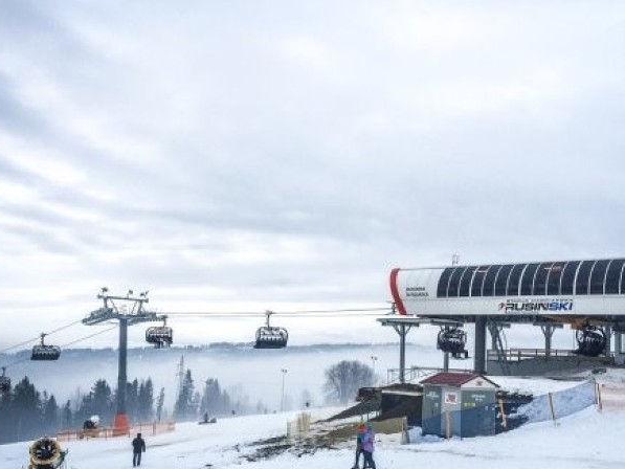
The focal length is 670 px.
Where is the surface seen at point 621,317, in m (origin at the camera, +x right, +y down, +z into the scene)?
(19.49, 5.25, 41.30)

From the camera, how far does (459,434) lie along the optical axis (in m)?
26.5

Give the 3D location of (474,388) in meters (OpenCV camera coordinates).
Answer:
(6.73, 6.39, 27.25)

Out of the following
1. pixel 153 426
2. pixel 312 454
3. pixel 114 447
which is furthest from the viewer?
pixel 153 426

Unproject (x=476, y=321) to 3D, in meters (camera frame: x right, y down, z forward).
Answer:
(12.32, 6.54, 49.36)

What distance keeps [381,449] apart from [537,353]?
3265 cm

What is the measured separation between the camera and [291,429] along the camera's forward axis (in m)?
38.3

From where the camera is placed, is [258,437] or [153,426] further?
[153,426]

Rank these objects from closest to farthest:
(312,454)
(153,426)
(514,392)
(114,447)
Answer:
(312,454) < (514,392) < (114,447) < (153,426)

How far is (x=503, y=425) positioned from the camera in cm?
2679

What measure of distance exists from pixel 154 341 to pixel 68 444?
388 inches

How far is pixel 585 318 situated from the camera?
42538mm

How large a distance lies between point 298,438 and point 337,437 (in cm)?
359

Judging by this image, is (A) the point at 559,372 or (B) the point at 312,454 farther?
(A) the point at 559,372

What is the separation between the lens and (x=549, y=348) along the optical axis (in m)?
51.9

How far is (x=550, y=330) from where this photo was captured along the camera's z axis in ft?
167

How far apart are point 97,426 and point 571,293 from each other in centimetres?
3714

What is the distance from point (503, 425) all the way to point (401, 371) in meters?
24.4

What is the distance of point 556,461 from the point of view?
20311 millimetres

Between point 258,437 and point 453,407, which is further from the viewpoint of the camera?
point 258,437

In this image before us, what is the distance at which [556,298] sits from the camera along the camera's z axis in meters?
43.4

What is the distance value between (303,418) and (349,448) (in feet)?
40.8

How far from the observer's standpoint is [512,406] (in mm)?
31342
